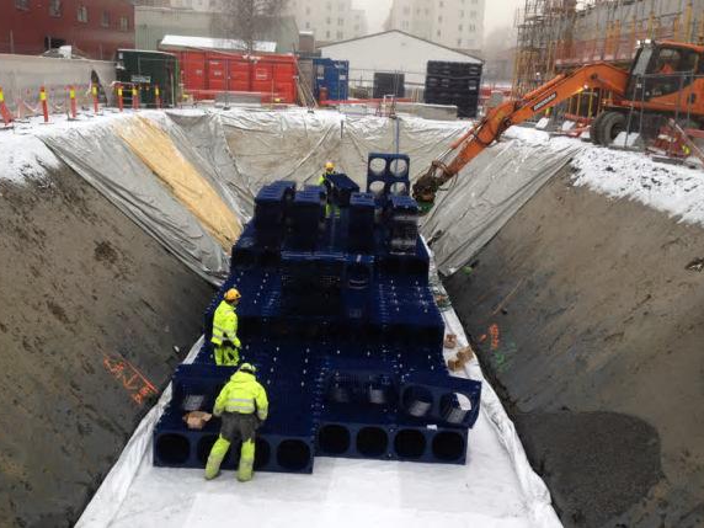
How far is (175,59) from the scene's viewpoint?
22.9 meters

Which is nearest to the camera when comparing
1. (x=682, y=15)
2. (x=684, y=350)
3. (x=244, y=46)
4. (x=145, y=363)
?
(x=684, y=350)

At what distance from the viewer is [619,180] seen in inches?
468

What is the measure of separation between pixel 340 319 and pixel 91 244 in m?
4.39

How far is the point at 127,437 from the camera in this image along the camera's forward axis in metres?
8.06

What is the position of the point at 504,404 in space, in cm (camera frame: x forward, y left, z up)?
(957, -232, -214)

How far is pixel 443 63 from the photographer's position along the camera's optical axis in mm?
28480

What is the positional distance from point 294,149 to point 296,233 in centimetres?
1146

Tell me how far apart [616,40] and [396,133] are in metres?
9.32

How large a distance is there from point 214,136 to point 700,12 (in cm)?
1740

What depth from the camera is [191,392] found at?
8.21 metres

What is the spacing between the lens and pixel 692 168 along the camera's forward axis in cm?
1206

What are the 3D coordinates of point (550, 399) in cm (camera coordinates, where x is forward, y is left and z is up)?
(865, -274, -187)

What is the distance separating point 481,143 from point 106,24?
87.2 ft

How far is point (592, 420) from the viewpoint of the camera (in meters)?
7.71

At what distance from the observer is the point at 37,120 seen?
14.9m

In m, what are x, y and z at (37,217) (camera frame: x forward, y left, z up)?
(9.51, 4.80, 0.71)

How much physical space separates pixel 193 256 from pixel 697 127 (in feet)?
38.5

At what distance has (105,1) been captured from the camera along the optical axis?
108 feet

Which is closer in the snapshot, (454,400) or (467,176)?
(454,400)

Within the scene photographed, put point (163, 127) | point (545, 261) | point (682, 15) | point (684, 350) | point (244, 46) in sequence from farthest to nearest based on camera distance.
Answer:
point (244, 46) > point (682, 15) > point (163, 127) > point (545, 261) > point (684, 350)

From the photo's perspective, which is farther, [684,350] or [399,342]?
[399,342]

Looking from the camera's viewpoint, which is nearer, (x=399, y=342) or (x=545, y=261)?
(x=399, y=342)
